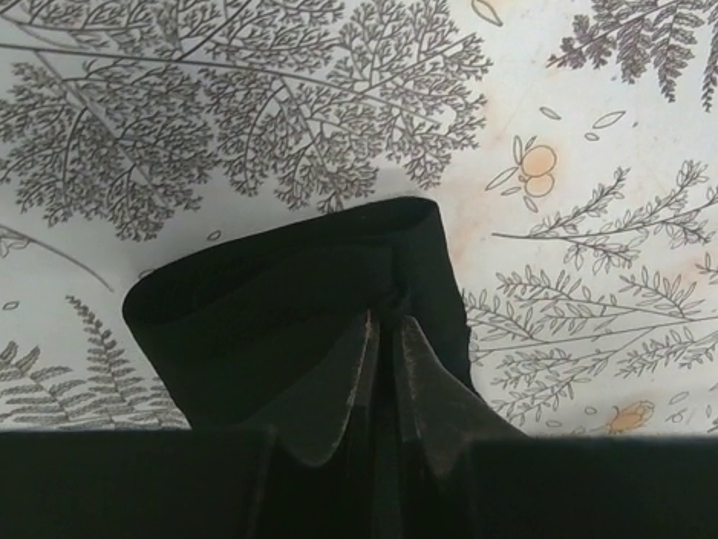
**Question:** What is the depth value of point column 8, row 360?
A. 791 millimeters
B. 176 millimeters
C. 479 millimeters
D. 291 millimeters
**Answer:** B

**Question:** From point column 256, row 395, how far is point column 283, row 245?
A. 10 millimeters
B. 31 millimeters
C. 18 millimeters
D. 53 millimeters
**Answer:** D

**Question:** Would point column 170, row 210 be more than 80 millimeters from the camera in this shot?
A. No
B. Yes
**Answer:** B

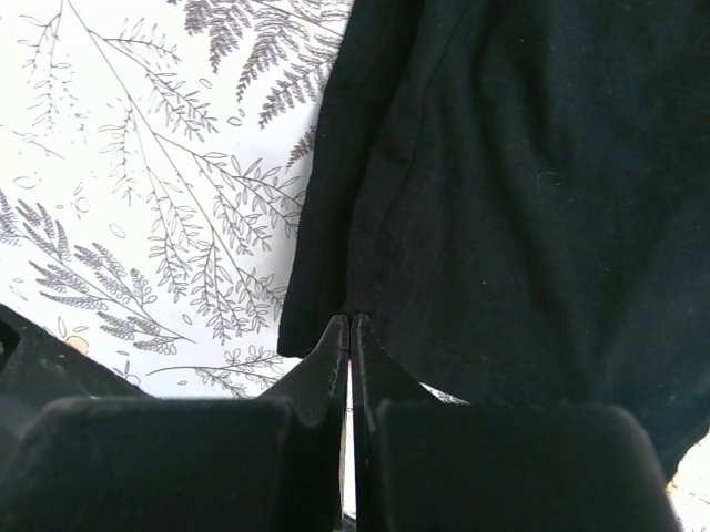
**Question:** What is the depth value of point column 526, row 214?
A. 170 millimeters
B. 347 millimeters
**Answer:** A

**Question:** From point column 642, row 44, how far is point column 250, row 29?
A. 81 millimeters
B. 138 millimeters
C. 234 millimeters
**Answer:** B

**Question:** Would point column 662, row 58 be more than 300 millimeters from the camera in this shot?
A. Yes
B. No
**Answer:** B

